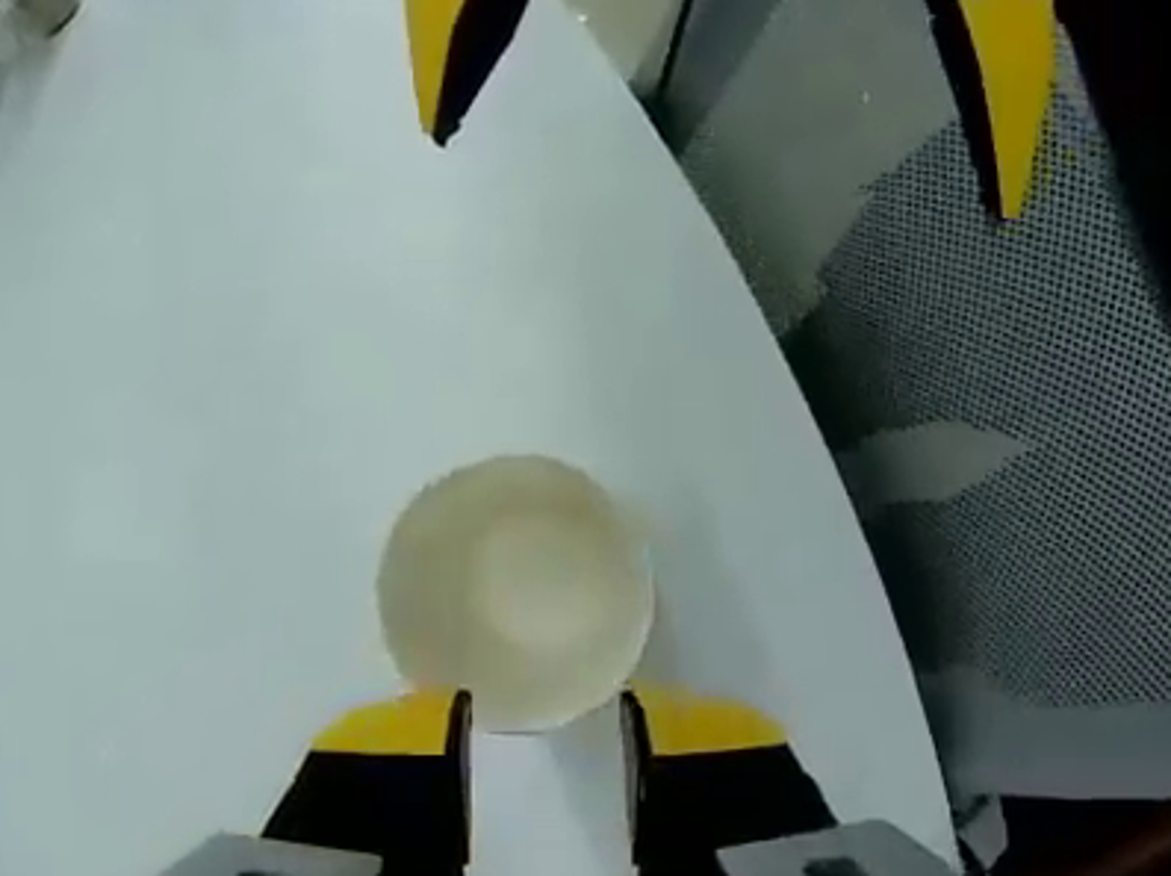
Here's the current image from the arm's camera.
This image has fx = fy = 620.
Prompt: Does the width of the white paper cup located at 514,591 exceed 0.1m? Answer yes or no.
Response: No

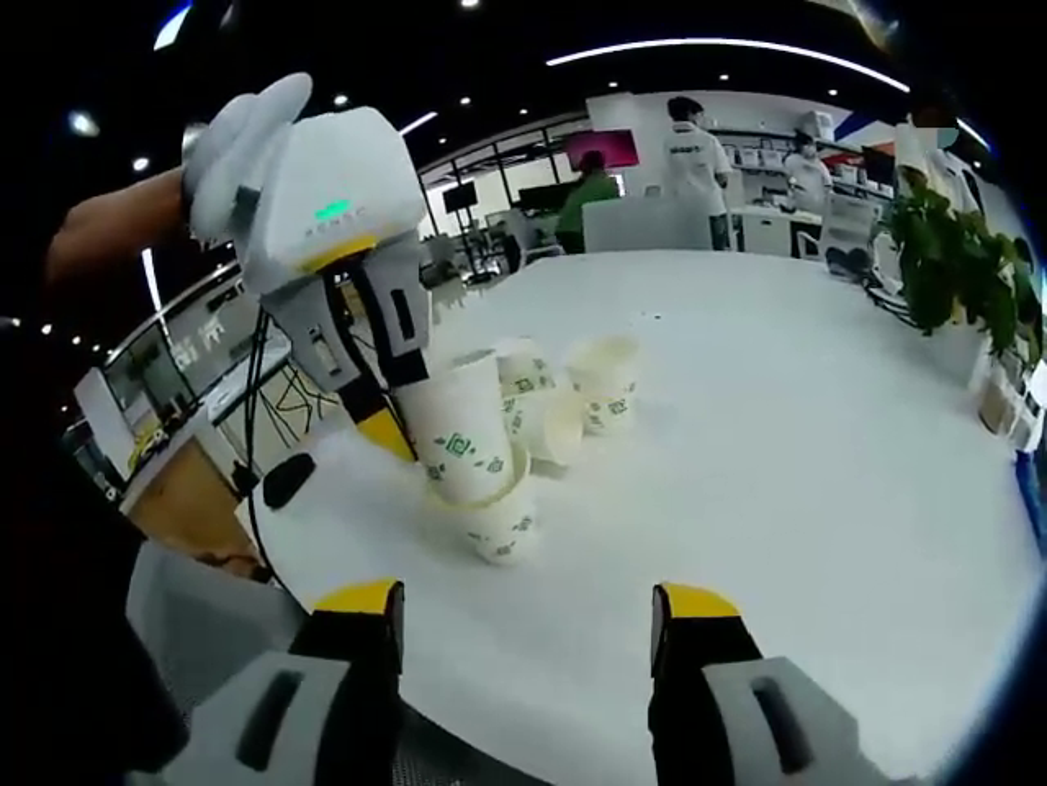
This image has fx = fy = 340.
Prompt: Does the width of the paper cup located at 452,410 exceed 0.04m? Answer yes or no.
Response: Yes

